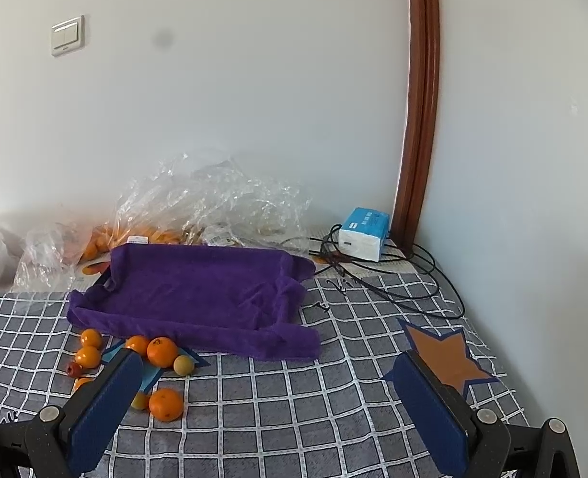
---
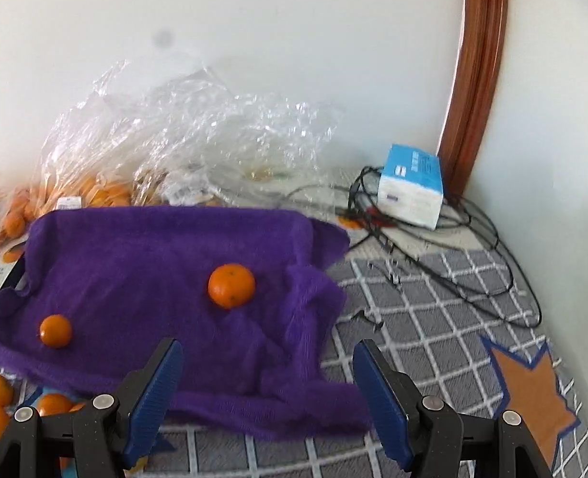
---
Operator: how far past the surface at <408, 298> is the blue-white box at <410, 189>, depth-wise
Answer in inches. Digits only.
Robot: 3.0
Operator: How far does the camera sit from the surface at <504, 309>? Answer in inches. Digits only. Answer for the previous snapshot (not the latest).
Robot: 16.4
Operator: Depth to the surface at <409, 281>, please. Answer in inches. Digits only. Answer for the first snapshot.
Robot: 21.2
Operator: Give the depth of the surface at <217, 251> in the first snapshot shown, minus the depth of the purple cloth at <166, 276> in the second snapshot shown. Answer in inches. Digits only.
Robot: 10.4
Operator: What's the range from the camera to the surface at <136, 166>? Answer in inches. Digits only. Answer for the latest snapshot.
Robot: 14.2
